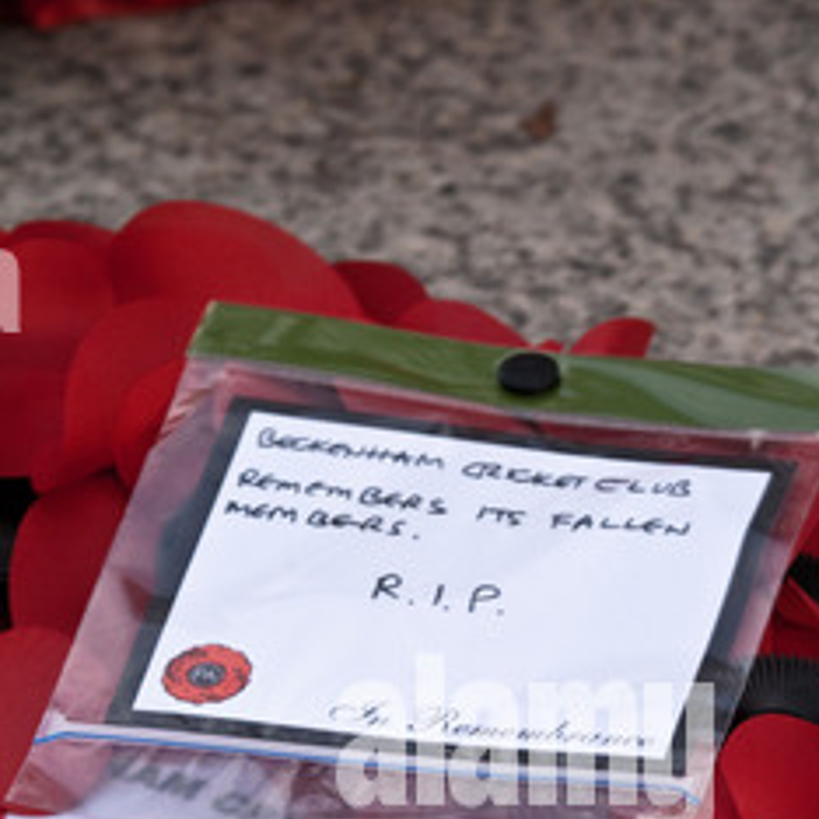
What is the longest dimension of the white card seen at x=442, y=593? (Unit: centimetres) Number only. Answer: 9.6
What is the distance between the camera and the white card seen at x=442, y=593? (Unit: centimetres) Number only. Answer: 71.6
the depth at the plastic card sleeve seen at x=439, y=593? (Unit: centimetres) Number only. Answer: 71.6
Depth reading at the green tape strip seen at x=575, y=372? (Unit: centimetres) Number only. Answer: 76.1
